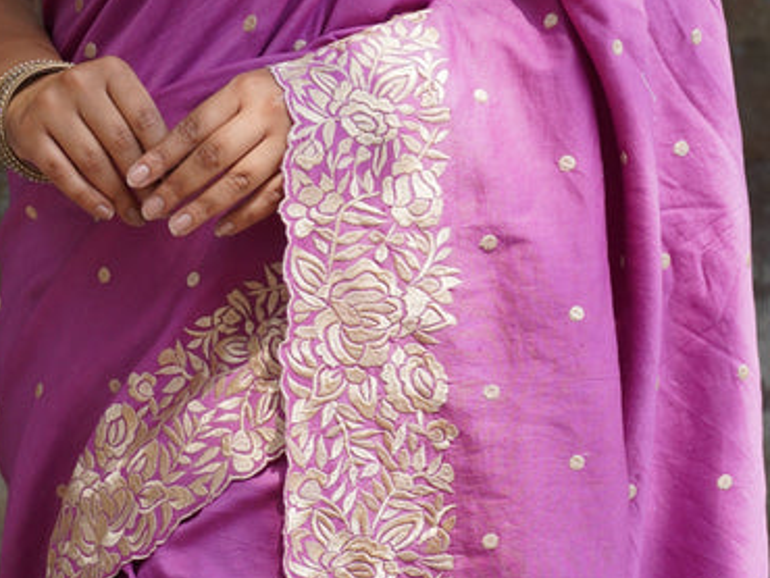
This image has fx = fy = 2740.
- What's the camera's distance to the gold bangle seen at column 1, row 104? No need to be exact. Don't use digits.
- one hundred forty-nine centimetres
